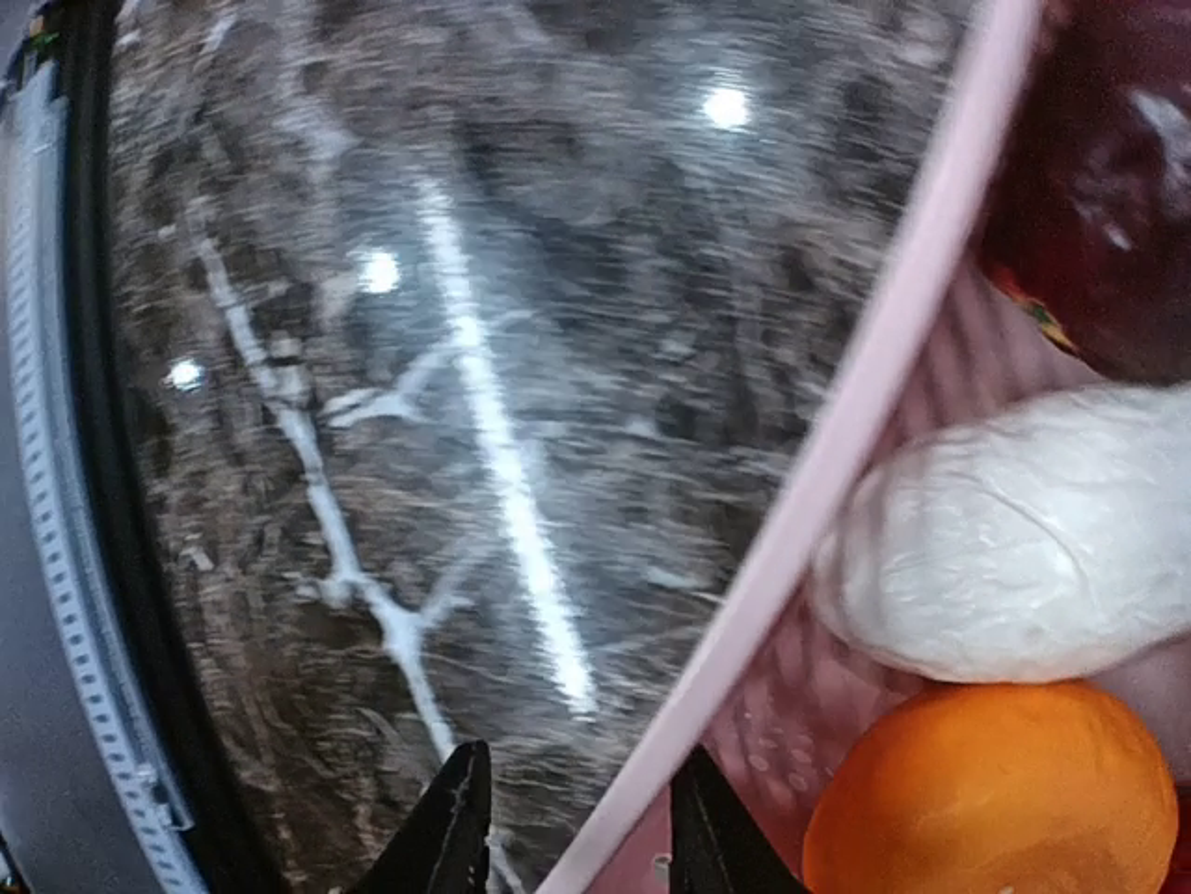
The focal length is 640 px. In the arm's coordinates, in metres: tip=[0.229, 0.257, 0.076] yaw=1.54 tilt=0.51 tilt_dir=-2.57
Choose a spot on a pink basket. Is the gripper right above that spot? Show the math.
Pink basket: at (767, 680)
Where the gripper would land: (659, 645)
Gap right in the picture ~ 0.027 m
Gap up in the picture ~ -0.008 m
Picture right, in the arm's axes = (cos(yaw), sin(yaw)) = (cos(1.54), sin(1.54)) = (0.031, 1.000)
Picture up, in the arm's axes = (-sin(yaw), cos(yaw)) = (-1.000, 0.031)
Move = gap right * picture right + gap up * picture up = 0.027 * (0.031, 1.000) + (-0.008) * (-1.000, 0.031) = (0.009, 0.027) m
New position = tip + move = (0.229, 0.257) + (0.009, 0.027) = (0.238, 0.284) m
Length of the move = sqrt(0.009**2 + 0.027**2) = 0.028 m
Lined up (within 0.02 m)? 0.028 >= 0.02, so no
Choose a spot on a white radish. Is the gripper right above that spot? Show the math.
White radish: at (1015, 548)
Where the gripper would land: (659, 645)
Gap right in the picture ~ 0.071 m
Gap up in the picture ~ 0.034 m
Picture right, in the arm's axes = (cos(yaw), sin(yaw)) = (cos(1.54), sin(1.54)) = (0.031, 1.000)
Picture up, in the arm's axes = (-sin(yaw), cos(yaw)) = (-1.000, 0.031)
Move = gap right * picture right + gap up * picture up = 0.071 * (0.031, 1.000) + 0.034 * (-1.000, 0.031) = (-0.032, 0.072) m
New position = tip + move = (0.229, 0.257) + (-0.032, 0.072) = (0.197, 0.329) m
Length of the move = sqrt((-0.032)**2 + 0.072**2) = 0.079 m
Lined up (within 0.02 m)? 0.079 >= 0.02, so no
